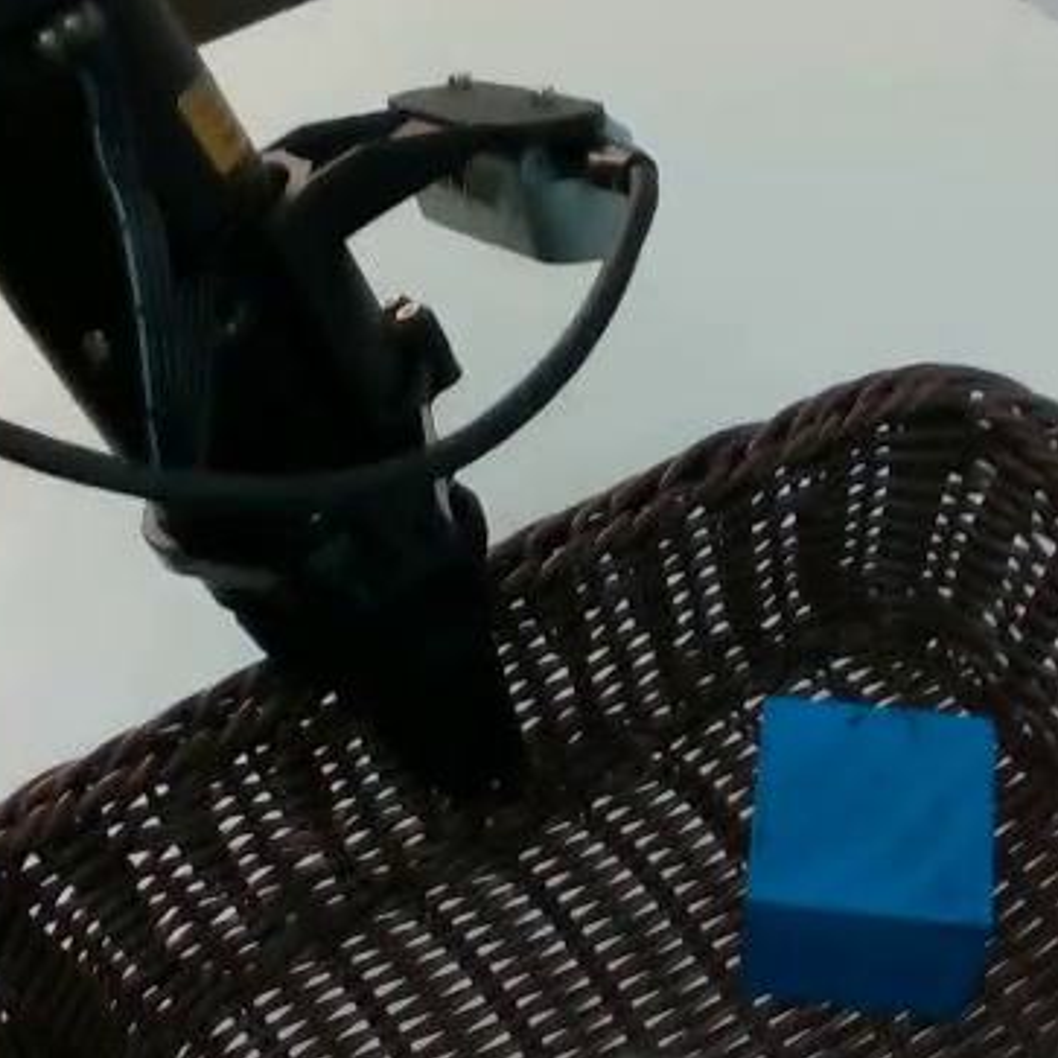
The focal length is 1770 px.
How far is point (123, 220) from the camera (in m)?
0.314
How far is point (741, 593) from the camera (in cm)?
53.9
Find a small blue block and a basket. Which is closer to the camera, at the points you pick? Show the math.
Small blue block: at (887, 925), depth ≈ 44.1 cm
Basket: at (263, 1021), depth ≈ 50.3 cm
Comparison: 44.1 < 50.3
Answer: small blue block
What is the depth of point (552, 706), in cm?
52.3
